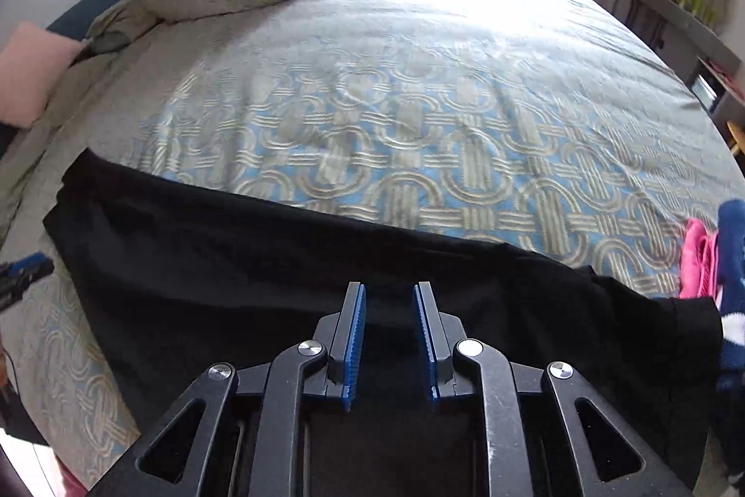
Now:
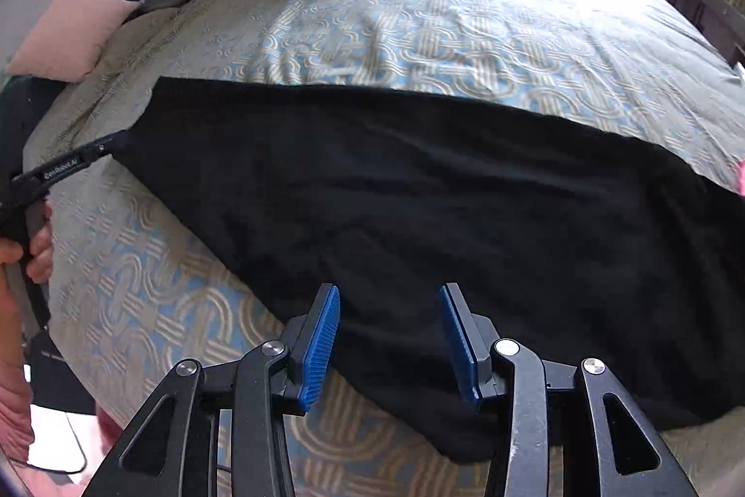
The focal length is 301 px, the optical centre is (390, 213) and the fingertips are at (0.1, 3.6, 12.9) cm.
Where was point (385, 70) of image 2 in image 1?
[236, 164]
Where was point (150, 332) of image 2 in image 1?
[72, 399]
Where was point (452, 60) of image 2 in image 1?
[308, 143]
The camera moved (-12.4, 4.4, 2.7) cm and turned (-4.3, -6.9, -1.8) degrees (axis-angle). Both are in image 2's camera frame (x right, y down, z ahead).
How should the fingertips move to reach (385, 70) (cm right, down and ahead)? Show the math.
Match in image 1: (236, 164)
Lens distortion: too large to triangulate
Depth ≈ 27.7 cm
Right of the camera ≈ -0.4 cm
Down from the camera ≈ -14.3 cm
Offset = (right, down, depth) − fingertips = (-0.4, -14.3, 27.7) − (0.1, 3.6, 12.9) = (-0.5, -17.9, 14.8) cm
Is that point where the fingertips would close? no
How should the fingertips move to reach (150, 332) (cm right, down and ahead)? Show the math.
Match in image 1: (72, 399)
Lens distortion: too large to triangulate
Depth ≈ 17.0 cm
Right of the camera ≈ -19.3 cm
Down from the camera ≈ 9.6 cm
Offset = (right, down, depth) − fingertips = (-19.3, 9.6, 17.0) − (0.1, 3.6, 12.9) = (-19.4, 6.0, 4.1) cm
Is that point where the fingertips would close? no
